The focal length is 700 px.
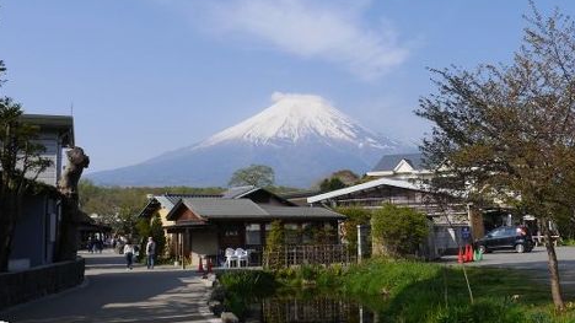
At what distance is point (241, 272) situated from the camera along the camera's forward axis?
24.5 meters

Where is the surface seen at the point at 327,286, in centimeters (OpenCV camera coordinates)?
(146, 457, 2537)

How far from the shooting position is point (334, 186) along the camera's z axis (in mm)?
67332

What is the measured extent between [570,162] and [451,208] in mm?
3357

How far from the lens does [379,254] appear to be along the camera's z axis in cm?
3076

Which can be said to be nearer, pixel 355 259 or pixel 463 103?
pixel 463 103

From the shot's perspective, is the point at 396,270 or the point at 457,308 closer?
the point at 457,308

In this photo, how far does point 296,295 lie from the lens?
2320 cm

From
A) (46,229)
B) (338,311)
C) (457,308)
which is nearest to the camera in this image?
(457,308)

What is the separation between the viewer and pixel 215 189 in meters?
77.8

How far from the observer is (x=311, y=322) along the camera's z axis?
16892 mm

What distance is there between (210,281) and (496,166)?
1341 cm

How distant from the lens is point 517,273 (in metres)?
22.0

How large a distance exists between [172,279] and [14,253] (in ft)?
18.2

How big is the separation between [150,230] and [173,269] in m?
9.03

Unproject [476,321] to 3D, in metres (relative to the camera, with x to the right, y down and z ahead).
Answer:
(2.85, 2.41, 10.41)

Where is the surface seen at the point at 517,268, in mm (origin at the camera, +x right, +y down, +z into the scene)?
(8273, 3840, 24681)

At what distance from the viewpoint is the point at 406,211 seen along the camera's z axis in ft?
101

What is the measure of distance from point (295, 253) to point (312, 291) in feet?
24.2

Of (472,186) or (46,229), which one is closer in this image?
(472,186)

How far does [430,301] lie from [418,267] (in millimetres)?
7816

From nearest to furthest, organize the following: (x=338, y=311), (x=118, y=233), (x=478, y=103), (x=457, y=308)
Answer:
(x=457, y=308)
(x=478, y=103)
(x=338, y=311)
(x=118, y=233)

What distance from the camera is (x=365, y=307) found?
19.2 m
